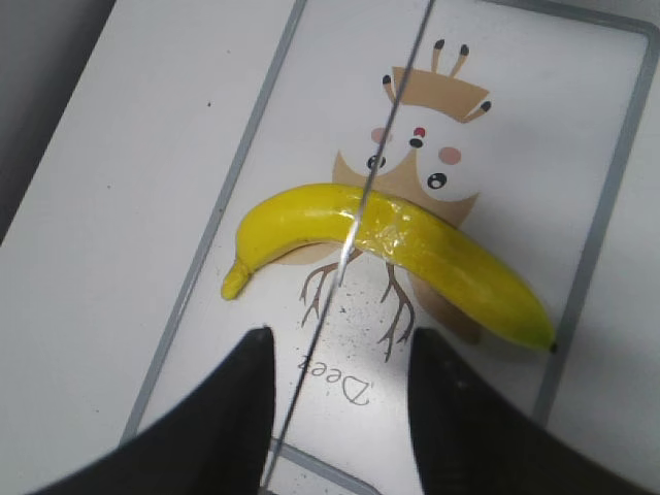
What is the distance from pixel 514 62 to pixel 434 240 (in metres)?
0.125

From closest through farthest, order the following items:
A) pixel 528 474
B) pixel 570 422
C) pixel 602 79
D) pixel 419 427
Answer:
1. pixel 528 474
2. pixel 419 427
3. pixel 570 422
4. pixel 602 79

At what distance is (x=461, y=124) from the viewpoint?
303 millimetres

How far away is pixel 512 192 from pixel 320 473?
0.636 feet

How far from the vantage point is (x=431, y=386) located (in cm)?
9.9

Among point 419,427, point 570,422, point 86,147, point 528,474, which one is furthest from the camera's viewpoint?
point 86,147

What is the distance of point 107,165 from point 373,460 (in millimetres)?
260

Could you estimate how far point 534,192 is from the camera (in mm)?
289

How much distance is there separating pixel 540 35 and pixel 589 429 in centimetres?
22.5

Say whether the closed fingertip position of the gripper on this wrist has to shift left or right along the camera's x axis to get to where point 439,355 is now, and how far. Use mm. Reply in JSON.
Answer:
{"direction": "right", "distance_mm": 19}

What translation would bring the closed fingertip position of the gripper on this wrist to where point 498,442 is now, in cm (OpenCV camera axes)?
(2.2, -0.2, -4.6)

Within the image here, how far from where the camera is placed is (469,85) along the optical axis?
307mm

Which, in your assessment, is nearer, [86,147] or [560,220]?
[560,220]

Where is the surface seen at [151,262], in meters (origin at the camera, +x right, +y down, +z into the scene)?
(-0.121, 0.020, 0.337)

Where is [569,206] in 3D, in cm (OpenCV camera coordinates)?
(13.2, -1.4, 28.5)

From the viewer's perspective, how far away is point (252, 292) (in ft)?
1.027

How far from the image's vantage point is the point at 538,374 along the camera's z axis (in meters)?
0.273

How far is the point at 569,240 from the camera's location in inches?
11.08

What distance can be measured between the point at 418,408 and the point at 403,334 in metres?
0.183

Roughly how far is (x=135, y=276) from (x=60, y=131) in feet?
0.413

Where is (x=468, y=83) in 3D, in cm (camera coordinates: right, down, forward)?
(8.2, -9.0, 30.7)

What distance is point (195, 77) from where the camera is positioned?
0.352 meters

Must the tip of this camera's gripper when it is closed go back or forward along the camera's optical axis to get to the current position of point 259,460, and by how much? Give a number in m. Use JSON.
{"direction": "back", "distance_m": 0.018}

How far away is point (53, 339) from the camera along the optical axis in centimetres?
34.3

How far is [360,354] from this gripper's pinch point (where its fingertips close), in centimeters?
17.9

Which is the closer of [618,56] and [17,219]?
[618,56]

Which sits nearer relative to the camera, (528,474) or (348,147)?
(528,474)
